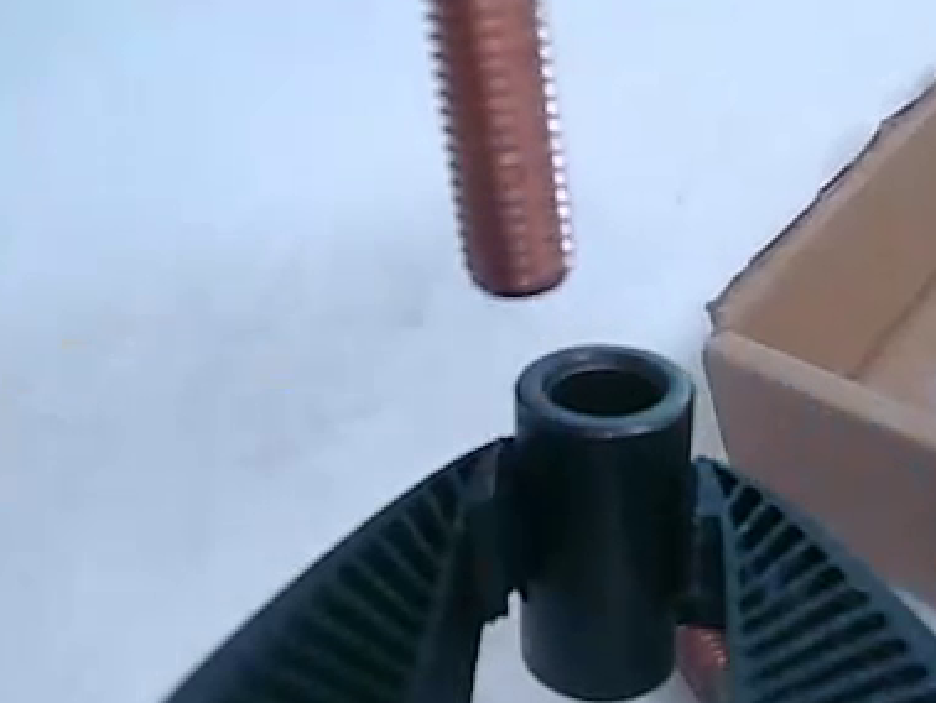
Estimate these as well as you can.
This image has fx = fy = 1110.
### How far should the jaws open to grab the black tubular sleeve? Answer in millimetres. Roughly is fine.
19mm

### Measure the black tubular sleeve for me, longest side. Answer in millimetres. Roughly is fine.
40mm

